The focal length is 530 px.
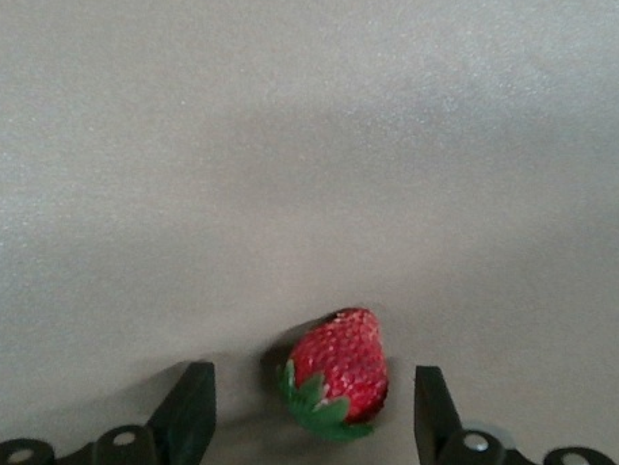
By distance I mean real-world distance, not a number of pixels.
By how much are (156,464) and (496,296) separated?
0.112 m

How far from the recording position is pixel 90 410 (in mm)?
155

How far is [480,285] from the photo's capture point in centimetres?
16.7

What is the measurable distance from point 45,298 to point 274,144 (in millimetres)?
77

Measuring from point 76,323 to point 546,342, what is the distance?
0.146 m

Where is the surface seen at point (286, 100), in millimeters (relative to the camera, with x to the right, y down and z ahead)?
(-7, -39, 153)

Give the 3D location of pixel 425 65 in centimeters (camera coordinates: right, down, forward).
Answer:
(3.6, -5.1, 15.7)

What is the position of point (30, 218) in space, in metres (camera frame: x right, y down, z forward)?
(-0.076, -0.004, 0.148)

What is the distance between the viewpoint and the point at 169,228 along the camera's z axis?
0.153 m

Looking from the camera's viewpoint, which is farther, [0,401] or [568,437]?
[568,437]

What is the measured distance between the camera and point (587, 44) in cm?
16.3

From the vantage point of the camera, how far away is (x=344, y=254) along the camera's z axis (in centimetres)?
16.0

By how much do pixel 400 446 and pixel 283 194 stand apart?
88mm

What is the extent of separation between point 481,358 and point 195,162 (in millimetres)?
109

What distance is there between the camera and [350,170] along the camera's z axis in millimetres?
158

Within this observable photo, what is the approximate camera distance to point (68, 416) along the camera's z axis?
15.5 cm

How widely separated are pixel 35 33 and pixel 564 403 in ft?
0.649

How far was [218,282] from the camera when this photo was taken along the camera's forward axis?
15.6 centimetres

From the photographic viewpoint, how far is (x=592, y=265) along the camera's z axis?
17.1cm

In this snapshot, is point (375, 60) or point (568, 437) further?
point (568, 437)
